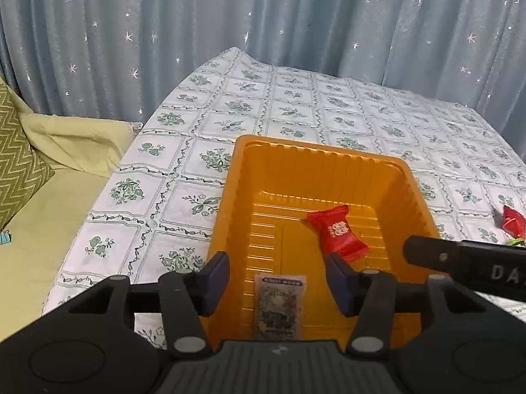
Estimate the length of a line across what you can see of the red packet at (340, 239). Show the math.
Real span ≈ 6.2 cm
Edges: (326, 210), (351, 261)
Span in pixels = √((351 − 326)² + (261 − 210)²) = 57 px
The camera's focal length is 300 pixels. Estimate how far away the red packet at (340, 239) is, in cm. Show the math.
Distance from the camera = focal length × real span ÷ span in pixels = 300 × 6.2 ÷ 57 = 32.6 cm
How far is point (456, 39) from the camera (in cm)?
71.3
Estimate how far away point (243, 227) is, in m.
0.296
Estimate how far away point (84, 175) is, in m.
0.831
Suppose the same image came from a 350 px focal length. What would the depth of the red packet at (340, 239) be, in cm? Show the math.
Distance from the camera = focal length × real span ÷ span in pixels = 350 × 6.2 ÷ 57 = 38.1 cm
